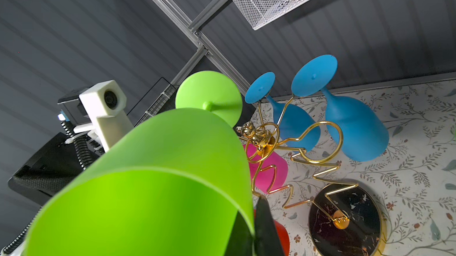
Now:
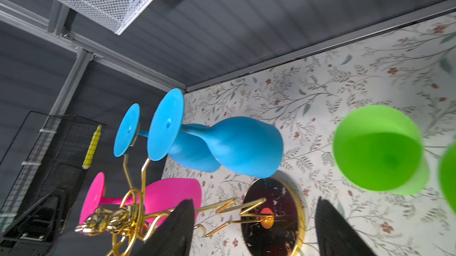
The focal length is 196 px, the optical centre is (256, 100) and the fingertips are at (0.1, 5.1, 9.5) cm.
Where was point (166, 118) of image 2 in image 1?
[311, 73]
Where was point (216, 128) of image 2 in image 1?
[341, 99]
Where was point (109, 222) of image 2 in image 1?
[255, 133]
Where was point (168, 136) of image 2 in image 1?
[313, 85]
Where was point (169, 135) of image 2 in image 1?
[316, 82]
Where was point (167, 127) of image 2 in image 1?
[312, 79]
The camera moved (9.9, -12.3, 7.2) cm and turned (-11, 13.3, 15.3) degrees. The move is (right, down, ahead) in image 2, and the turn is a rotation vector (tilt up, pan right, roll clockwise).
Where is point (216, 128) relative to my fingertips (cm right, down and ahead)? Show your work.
Same point in image 1: (341, 99)
Lens distortion: small
Corrected for the turn = (341, 99) rotated by (11, -13.3, -15.3) degrees = (285, 47)
Disparity in y = 47 - 128 = -81 px
Pixels from centre = 47 - 100 = -53 px
Depth = (focal length * move down - pixels from centre * move ahead) / disparity = (196 * (-12.3) - (-53) * 7.2) / (-81) = (-2410.8 - (-381.6)) / (-81) = -2029.2 / (-81) = 25.1 cm
Right of the camera ~ -5.1 cm
Down from the camera ~ 3.3 cm
Offset = (right, down, depth) - fingertips = (-5.1, 3.3, 25.1) - (0.1, 5.1, 9.5) = (-5.2, -1.8, 15.6) cm
Between the fingers? no
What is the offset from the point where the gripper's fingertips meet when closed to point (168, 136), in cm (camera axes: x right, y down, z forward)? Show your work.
Same point in image 1: (313, 85)
Lens distortion: small
Corrected for the turn = (313, 85) rotated by (11, -13.3, -15.3) degrees = (257, 39)
Disparity in y = 39 - 136 = -97 px
Pixels from centre = 39 - 100 = -61 px
Depth = (focal length * move down - pixels from centre * move ahead) / disparity = (196 * (-12.3) - (-61) * 7.2) / (-97) = (-2410.8 - (-439.2)) / (-97) = -1971.6 / (-97) = 20.3 cm
Right of the camera ~ -9.1 cm
Down from the camera ~ 3.5 cm
Offset = (right, down, depth) - fingertips = (-9.1, 3.5, 20.3) - (0.1, 5.1, 9.5) = (-9.2, -1.6, 10.8) cm
Between the fingers? no
